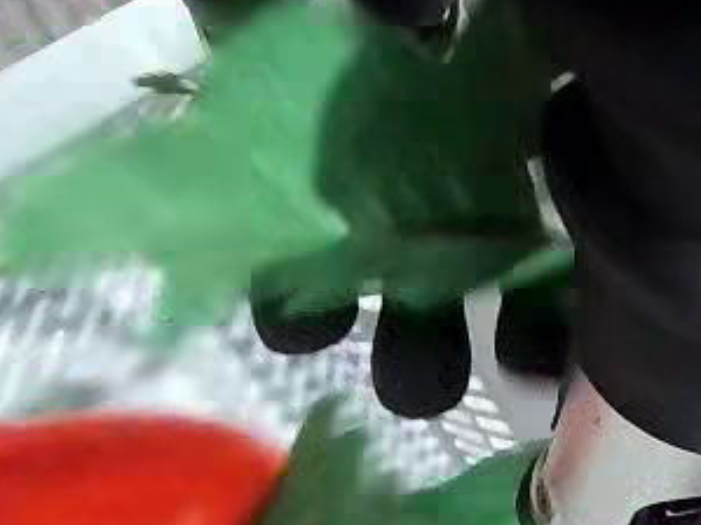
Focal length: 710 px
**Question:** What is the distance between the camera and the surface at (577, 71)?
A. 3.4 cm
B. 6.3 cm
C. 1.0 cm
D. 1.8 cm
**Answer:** B

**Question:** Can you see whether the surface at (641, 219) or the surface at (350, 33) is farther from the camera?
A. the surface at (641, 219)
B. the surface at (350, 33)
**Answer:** B

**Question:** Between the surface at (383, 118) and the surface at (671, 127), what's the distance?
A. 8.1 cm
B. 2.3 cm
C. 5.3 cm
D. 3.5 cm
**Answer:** C

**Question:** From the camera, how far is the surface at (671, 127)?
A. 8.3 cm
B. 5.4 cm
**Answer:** B

